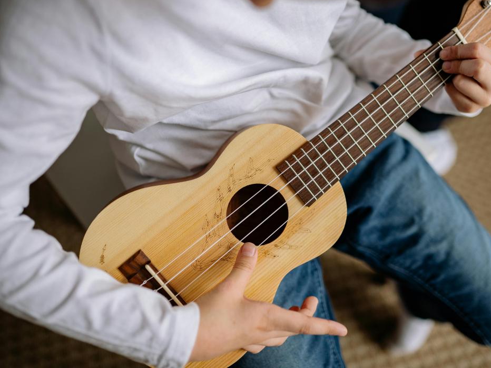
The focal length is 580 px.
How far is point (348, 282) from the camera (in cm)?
80.6
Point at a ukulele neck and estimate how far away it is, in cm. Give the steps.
Location: (365, 126)
Endpoints: (292, 187), (460, 42)
Span in the image = √((460 − 292)² + (187 − 42)²) = 222 px
Physical span ≈ 20.2 cm
Depth = focal length × physical span / span in the image = 580 × 20.2 / 222 = 52.8 cm
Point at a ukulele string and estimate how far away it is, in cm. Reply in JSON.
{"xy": [357, 127], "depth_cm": 52.8}
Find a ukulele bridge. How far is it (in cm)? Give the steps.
Location: (148, 276)
Endpoints: (126, 260), (185, 304)
Span in the image = √((185 − 126)² + (304 − 260)²) = 74 px
Physical span ≈ 6.1 cm
Depth = focal length × physical span / span in the image = 580 × 6.1 / 74 = 47.8 cm
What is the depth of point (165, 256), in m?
0.490
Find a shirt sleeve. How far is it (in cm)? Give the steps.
Location: (381, 51)
Endpoints: (339, 18), (474, 115)
Span in the image = √((474 − 339)² + (115 − 18)²) = 166 px
Physical span ≈ 17.3 cm
Depth = focal length × physical span / span in the image = 580 × 17.3 / 166 = 60.4 cm
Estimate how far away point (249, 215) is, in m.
0.512
